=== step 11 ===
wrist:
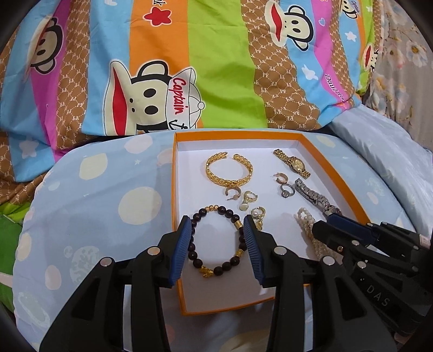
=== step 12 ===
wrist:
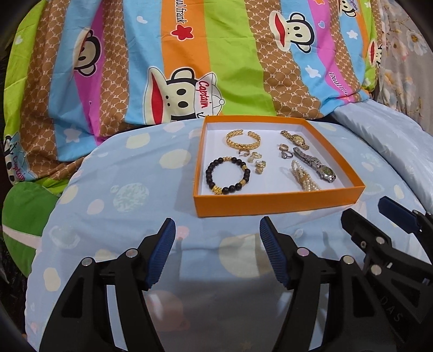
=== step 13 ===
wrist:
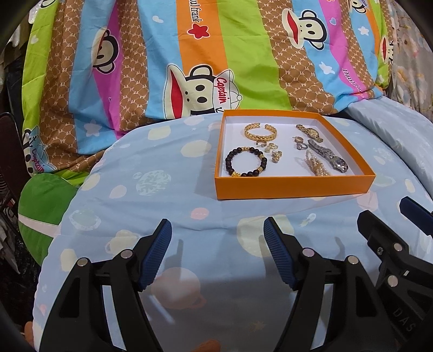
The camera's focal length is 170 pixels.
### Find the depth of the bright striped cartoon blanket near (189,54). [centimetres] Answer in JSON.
{"answer_cm": 37.3}

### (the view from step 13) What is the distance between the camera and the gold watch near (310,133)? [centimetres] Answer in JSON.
{"answer_cm": 27.2}

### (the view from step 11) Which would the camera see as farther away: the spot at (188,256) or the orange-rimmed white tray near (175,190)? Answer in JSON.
{"answer": "orange-rimmed white tray near (175,190)"}

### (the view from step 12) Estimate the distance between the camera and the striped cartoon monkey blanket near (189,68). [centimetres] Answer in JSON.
{"answer_cm": 38.0}

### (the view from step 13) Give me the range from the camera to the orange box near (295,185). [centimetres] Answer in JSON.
{"answer_cm": 16.3}

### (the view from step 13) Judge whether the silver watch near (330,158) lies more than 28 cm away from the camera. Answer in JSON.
{"answer": false}

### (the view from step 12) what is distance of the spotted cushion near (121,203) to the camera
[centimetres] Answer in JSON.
{"answer_cm": 18.4}

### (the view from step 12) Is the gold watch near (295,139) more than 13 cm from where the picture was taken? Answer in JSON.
{"answer": true}

